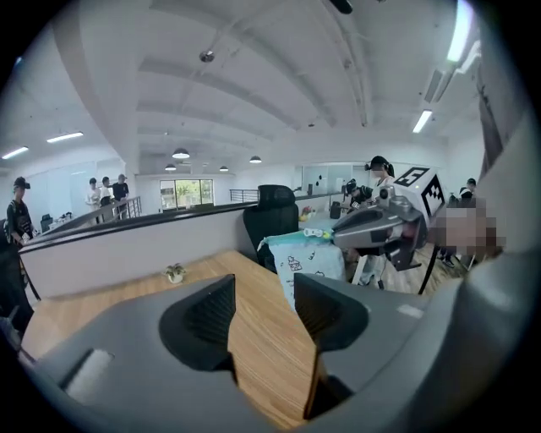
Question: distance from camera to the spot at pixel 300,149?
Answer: About 5.18 metres

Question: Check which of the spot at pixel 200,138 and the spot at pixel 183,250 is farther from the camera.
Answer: The spot at pixel 200,138

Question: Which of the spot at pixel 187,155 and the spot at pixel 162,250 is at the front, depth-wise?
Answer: The spot at pixel 162,250

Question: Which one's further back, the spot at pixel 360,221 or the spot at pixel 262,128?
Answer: The spot at pixel 262,128

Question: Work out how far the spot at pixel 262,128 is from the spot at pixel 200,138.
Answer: About 2.66 metres

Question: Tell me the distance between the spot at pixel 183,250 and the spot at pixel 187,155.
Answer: About 3.84 metres

